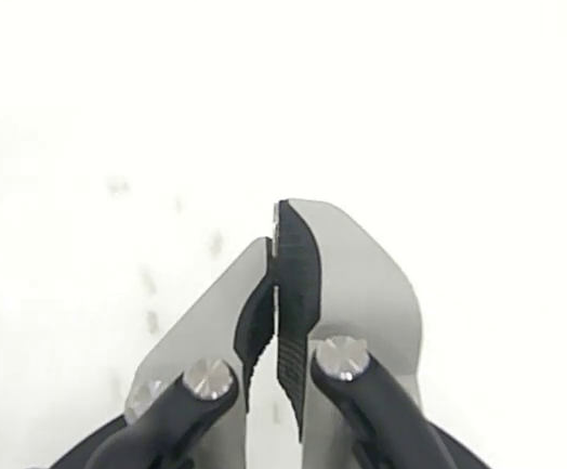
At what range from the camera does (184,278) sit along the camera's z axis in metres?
0.183

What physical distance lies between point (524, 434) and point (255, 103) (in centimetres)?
15.4

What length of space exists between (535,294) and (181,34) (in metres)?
0.173

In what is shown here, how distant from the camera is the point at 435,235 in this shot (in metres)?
0.199

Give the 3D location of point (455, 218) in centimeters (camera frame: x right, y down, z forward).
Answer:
(6.6, -0.8, 20.2)

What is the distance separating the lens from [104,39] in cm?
21.1

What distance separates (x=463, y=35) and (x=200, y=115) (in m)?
0.120

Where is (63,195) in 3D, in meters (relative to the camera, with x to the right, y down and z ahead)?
(-0.081, -0.016, 0.189)

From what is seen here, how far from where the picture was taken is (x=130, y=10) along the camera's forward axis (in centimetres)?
21.7

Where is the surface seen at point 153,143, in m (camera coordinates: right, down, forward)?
(-0.049, -0.037, 0.199)

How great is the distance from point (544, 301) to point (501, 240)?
0.087 feet

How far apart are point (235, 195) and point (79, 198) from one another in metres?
0.058

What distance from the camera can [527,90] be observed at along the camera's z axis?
0.223 m

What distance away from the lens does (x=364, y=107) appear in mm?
213

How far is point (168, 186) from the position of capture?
0.194 m

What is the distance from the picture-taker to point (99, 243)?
0.606 feet

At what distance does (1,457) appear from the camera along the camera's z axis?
0.526ft

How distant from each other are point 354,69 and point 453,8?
0.190 ft
